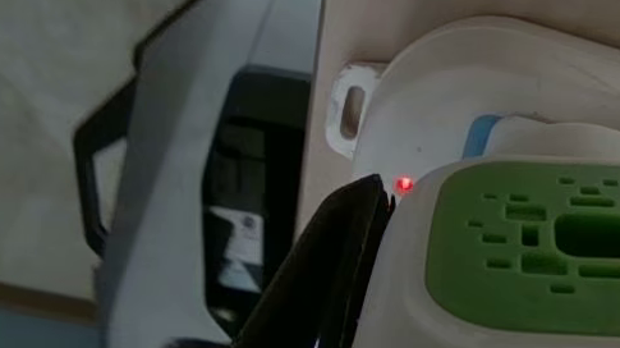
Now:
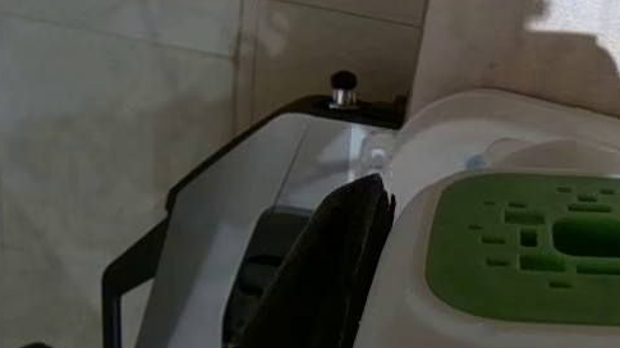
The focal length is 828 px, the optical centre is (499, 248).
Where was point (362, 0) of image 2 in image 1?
out of view
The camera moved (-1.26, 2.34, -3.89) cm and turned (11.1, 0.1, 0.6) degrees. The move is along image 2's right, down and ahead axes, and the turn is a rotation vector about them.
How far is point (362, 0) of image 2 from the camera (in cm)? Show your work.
Match in image 1: out of view, so can't triangulate
Depth by eye: about 100.1 cm
